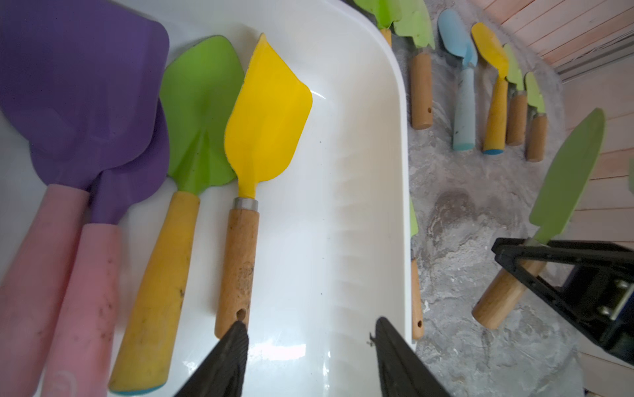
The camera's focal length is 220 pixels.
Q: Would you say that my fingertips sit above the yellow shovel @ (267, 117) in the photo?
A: No.
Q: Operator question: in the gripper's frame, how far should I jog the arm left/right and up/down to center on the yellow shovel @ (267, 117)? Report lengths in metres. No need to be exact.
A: 0.03m left, 0.07m up.
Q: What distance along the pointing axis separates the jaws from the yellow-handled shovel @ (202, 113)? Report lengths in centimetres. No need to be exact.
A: 11cm.
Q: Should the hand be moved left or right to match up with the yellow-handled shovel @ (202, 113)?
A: Left.
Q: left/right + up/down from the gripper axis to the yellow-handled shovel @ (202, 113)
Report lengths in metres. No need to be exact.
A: 0.08m left, 0.07m up.
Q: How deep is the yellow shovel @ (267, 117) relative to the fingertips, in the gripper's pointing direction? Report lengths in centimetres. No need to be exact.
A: 11cm.
